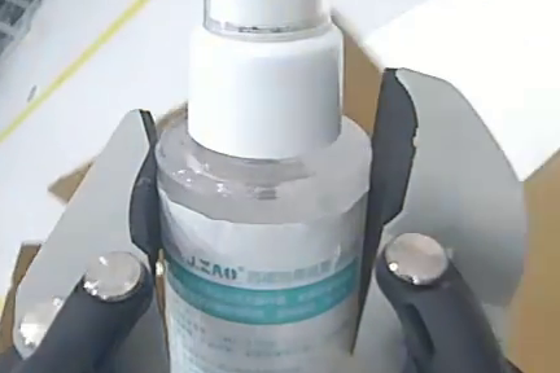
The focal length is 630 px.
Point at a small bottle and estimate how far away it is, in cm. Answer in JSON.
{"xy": [263, 176], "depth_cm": 10.3}
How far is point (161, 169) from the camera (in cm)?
11.0
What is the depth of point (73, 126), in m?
3.443
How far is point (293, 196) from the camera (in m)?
0.102
